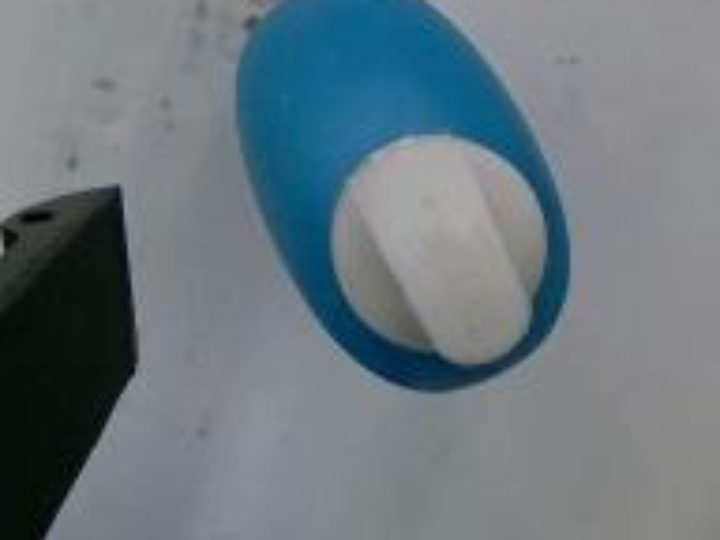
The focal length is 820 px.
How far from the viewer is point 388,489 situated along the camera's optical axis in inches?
13.04

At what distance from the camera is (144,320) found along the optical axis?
1.037 ft

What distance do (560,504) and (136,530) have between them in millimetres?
170

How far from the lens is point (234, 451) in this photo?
32.6cm

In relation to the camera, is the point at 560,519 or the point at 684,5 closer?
the point at 684,5

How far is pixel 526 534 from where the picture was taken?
337mm

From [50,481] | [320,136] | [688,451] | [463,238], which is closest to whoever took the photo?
[50,481]

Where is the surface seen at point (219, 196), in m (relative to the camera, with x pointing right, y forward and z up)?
(-0.053, 0.309, 0.028)

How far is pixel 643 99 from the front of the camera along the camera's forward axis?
0.31 metres

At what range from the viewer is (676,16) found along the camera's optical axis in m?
0.30

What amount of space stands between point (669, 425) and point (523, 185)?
0.24m

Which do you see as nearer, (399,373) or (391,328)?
(391,328)

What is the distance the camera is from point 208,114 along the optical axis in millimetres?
304

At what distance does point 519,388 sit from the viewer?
0.33 meters

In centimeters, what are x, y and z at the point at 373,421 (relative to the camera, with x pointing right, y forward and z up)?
(0.5, 32.6, -5.9)

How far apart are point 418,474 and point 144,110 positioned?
177 millimetres

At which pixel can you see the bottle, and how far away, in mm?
(395,178), 120 mm

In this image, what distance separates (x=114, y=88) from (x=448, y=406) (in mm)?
177
